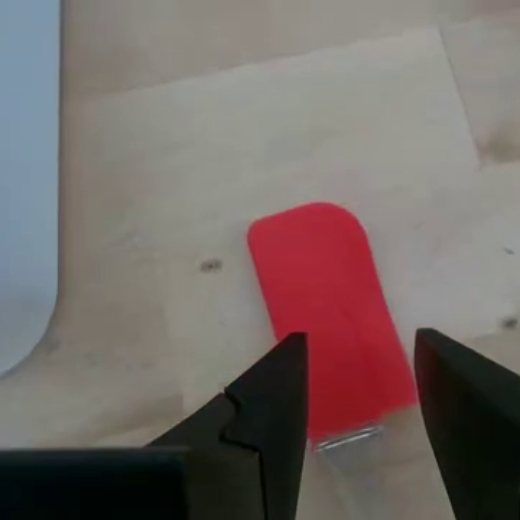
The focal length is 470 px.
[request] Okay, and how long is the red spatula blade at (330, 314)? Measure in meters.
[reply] Approx. 0.064 m
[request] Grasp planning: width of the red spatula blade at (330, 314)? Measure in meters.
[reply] Approx. 0.031 m
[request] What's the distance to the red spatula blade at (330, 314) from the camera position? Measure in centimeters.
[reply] Approx. 12.6 cm
